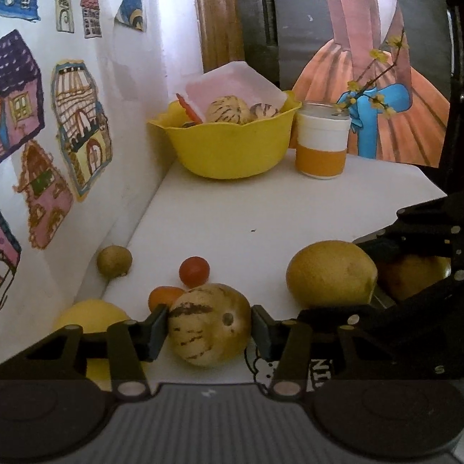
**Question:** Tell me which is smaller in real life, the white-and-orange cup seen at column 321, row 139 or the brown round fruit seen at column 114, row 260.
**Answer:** the brown round fruit

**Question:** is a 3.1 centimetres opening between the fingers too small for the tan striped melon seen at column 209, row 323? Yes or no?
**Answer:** yes

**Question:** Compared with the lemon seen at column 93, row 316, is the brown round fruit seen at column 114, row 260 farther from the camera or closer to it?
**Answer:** farther

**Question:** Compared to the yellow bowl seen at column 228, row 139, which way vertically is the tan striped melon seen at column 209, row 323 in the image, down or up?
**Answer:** down

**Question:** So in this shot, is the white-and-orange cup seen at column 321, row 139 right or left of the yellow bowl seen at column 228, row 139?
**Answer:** right

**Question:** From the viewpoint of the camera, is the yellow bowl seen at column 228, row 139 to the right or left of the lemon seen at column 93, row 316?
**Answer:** right

